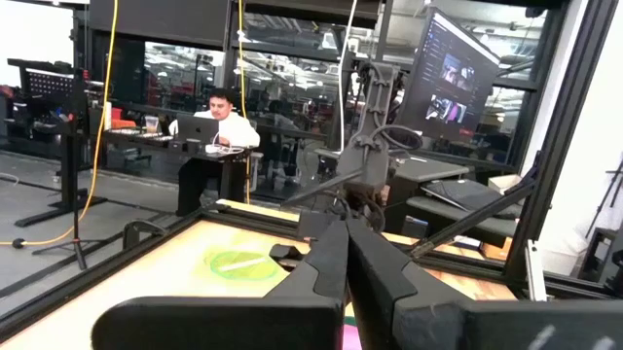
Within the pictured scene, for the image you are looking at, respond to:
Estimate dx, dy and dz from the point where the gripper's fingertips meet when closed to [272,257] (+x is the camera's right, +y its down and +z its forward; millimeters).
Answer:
(-69, 91, 330)

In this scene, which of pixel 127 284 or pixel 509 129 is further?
pixel 509 129

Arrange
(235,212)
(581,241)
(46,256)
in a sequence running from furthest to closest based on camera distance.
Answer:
(581,241)
(46,256)
(235,212)

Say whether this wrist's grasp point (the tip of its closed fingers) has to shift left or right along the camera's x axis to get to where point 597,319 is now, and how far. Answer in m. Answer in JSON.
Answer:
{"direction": "right", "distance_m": 0.021}

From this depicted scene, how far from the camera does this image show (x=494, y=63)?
132.5cm

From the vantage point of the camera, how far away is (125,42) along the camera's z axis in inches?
131.45

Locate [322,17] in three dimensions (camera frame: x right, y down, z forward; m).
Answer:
(0.081, -1.562, 3.055)

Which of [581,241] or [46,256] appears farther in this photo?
[581,241]

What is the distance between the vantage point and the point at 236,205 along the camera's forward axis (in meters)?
0.887

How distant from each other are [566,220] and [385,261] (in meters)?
3.841

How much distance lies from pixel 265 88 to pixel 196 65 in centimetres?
77.2

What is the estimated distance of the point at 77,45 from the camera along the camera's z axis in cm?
312.2

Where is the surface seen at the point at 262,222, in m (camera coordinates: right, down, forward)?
(-0.132, 0.112, 0.802)

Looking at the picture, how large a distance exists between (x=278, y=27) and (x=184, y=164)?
5.676ft

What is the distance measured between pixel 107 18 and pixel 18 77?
4.996 feet

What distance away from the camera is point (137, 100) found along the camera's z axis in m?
3.434

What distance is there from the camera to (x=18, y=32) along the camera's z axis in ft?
10.078

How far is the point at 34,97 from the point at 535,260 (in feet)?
8.877

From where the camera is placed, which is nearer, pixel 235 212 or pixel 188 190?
pixel 235 212

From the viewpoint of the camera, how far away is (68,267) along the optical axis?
1847mm

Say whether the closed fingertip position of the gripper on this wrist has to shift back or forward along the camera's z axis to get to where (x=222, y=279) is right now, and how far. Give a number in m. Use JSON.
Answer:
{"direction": "forward", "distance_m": 0.440}

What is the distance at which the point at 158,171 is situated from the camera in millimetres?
3634

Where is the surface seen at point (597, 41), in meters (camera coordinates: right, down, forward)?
(0.530, -0.257, 0.585)

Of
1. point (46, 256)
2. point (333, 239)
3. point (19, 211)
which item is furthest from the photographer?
point (19, 211)

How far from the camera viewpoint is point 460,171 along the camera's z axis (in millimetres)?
1355

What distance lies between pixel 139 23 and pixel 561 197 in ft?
14.861

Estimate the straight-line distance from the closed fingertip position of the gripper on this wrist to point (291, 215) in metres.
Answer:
0.783
